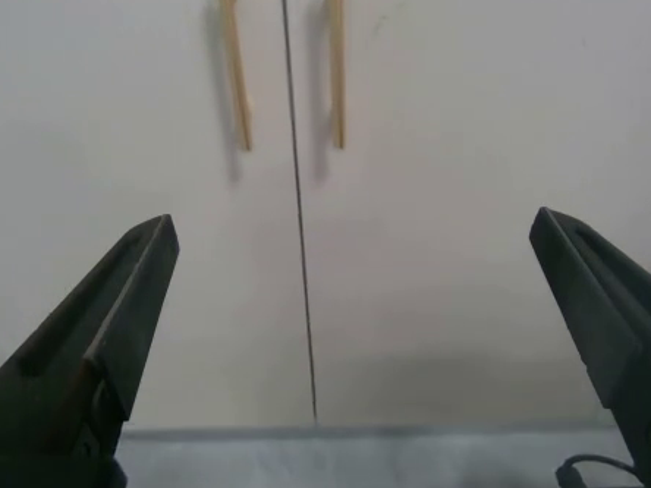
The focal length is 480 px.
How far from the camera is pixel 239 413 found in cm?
70.1

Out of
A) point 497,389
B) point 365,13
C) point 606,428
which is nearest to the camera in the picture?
point 365,13

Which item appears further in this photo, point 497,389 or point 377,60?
point 497,389

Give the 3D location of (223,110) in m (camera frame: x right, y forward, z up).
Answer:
(-0.090, 0.422, 0.118)

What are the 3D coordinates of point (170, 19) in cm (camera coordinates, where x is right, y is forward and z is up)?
(-12.2, 37.5, 17.7)

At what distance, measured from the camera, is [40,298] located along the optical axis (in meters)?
0.540

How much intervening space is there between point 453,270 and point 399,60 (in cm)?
24.9

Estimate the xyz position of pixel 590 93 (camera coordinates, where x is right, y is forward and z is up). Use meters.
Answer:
(0.236, 0.427, 0.135)

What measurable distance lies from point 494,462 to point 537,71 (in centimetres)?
63.8

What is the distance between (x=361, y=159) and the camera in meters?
0.458

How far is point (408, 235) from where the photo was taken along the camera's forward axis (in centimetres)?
51.5

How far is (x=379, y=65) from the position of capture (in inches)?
15.95

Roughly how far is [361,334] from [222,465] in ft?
1.253

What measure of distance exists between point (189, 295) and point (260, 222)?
0.441 feet

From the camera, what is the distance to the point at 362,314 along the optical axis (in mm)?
586

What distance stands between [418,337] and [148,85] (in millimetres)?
428

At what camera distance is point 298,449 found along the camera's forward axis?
811mm

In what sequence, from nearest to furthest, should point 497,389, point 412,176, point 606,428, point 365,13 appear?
point 365,13 → point 412,176 → point 497,389 → point 606,428

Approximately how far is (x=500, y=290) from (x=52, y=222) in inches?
19.69

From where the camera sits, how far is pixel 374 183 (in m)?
0.475

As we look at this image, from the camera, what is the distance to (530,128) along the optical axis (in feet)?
1.464

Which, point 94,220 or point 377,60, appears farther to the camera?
point 94,220

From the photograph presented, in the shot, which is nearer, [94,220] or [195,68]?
[195,68]
